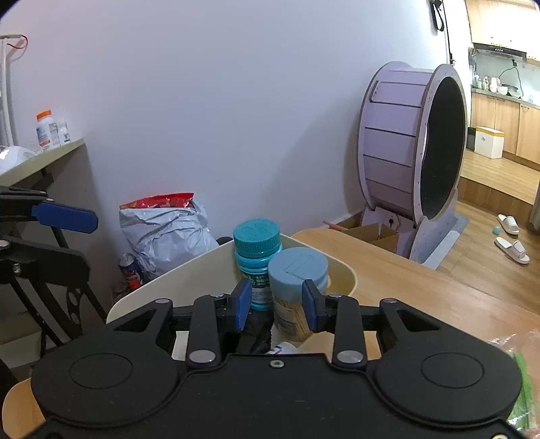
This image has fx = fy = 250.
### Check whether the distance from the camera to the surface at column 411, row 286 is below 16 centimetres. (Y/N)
N

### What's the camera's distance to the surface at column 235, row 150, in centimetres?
around 79.6 centimetres

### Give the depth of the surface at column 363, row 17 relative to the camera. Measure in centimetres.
around 84.9 centimetres

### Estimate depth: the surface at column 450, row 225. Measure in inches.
around 49.0 inches

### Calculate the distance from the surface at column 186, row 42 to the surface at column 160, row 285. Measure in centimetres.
around 69.6 centimetres

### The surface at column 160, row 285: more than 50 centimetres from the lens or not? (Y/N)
N

